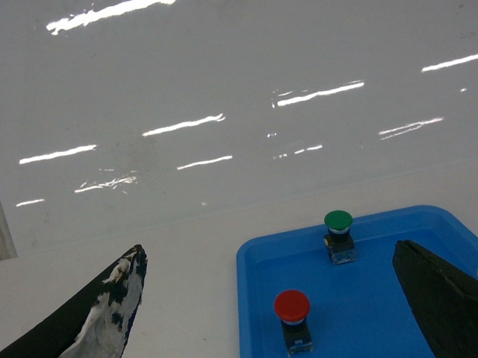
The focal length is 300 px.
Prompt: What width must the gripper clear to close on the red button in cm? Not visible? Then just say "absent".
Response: 3.7 cm

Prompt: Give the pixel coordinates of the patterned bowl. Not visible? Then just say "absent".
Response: absent

